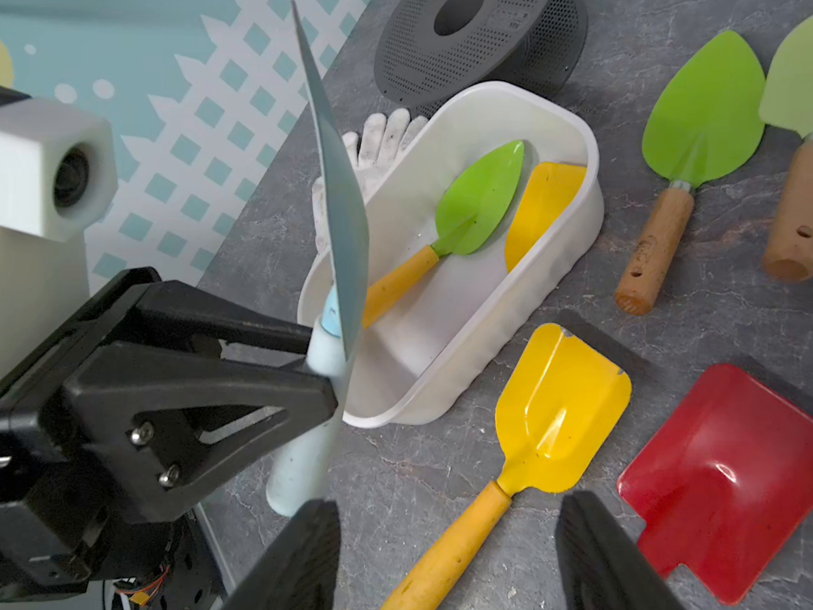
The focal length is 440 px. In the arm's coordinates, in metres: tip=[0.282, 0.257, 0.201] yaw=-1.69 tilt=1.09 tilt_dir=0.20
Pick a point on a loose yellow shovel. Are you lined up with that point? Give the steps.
Loose yellow shovel: pixel (559, 404)
Going straight down, the gripper lands at: (635, 550)
Gap right in the image ≈ -0.028 m
Gap up in the image ≈ 0.073 m
Image right, in the arm's axes = (cos(yaw), sin(yaw)) = (cos(-1.69), sin(-1.69)) = (-0.119, -0.993)
Image up, in the arm's axes = (-sin(yaw), cos(yaw)) = (0.993, -0.119)
Move = gap right · image right + gap up · image up = -0.028 · (-0.119, -0.993) + 0.073 · (0.993, -0.119) = (0.076, 0.019) m
Goal = tip + move = (0.282, 0.257) + (0.076, 0.019) = (0.358, 0.276) m
Distance to move = √(0.076² + 0.019²) = 0.078 m
Lined up (within 0.02 m)? 0.078 ≥ 0.02, so no
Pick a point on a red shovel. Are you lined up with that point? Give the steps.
Red shovel: pixel (728, 481)
Going straight down, the gripper lands at: (635, 550)
Gap right in the image ≈ 0.051 m
Gap up in the image ≈ 0.028 m
Image right, in the arm's axes = (cos(yaw), sin(yaw)) = (cos(-1.69), sin(-1.69)) = (-0.119, -0.993)
Image up, in the arm's axes = (-sin(yaw), cos(yaw)) = (0.993, -0.119)
Move = gap right · image right + gap up · image up = 0.051 · (-0.119, -0.993) + 0.028 · (0.993, -0.119) = (0.022, -0.054) m
Goal = tip + move = (0.282, 0.257) + (0.022, -0.054) = (0.304, 0.203) m
Distance to move = √(0.022² + (-0.054)²) = 0.058 m
Lined up (within 0.02 m)? 0.058 ≥ 0.02, so no
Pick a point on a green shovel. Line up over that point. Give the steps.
Green shovel: pixel (479, 194)
Going straight down, the gripper lands at: (635, 550)
Gap right in the image ≈ -0.075 m
Gap up in the image ≈ 0.249 m
Image right, in the arm's axes = (cos(yaw), sin(yaw)) = (cos(-1.69), sin(-1.69)) = (-0.119, -0.993)
Image up, in the arm's axes = (-sin(yaw), cos(yaw)) = (0.993, -0.119)
Move = gap right · image right + gap up · image up = -0.075 · (-0.119, -0.993) + 0.249 · (0.993, -0.119) = (0.256, 0.045) m
Goal = tip + move = (0.282, 0.257) + (0.256, 0.045) = (0.538, 0.302) m
Distance to move = √(0.256² + 0.045²) = 0.260 m
Lined up to begin with (within 0.02 m)? 0.260 ≥ 0.02, so no
